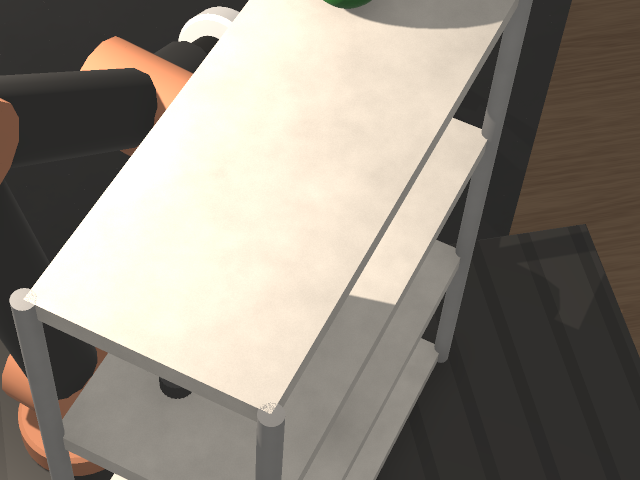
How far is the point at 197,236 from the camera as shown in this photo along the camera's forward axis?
0.893m

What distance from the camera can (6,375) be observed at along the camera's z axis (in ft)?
4.282

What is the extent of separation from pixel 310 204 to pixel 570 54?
1.753 metres

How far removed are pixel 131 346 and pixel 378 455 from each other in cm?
58.8

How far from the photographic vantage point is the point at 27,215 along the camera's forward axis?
1659mm

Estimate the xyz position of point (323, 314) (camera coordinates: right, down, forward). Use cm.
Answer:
(0.2, 4.6, 86.3)

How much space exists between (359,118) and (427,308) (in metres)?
0.364

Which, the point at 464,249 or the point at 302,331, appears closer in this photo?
the point at 302,331

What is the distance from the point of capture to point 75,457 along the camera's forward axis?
4.424ft

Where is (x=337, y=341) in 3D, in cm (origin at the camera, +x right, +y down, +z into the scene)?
(1.3, 7.6, 105.5)

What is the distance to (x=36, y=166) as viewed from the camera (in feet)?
5.222

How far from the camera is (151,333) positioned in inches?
33.42

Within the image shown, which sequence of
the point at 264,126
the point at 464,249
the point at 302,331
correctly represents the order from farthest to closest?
the point at 464,249 → the point at 264,126 → the point at 302,331

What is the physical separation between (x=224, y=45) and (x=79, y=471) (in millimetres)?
546

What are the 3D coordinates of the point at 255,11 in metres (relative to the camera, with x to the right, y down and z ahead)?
(-0.046, -0.165, 1.012)

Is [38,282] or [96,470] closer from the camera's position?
[38,282]

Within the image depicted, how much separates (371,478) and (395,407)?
84 millimetres

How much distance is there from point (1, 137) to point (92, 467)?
1.742 feet

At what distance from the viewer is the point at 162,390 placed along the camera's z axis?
101.9cm

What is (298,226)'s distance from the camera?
2.957ft

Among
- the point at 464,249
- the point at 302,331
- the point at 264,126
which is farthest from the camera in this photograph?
the point at 464,249

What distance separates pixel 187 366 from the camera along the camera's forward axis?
837 mm

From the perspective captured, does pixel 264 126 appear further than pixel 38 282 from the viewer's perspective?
Yes
